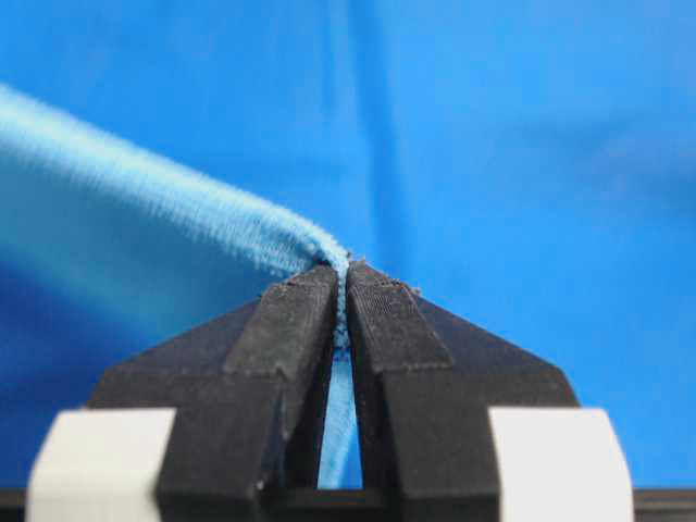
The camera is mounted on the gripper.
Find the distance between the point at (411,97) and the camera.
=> 36.3 cm
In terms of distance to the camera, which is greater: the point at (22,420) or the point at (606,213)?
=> The point at (606,213)
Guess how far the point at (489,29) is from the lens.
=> 38.3 cm
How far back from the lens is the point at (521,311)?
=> 31.5 cm
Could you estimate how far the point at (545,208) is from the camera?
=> 33.8 cm
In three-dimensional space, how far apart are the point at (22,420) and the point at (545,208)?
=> 25.3 cm
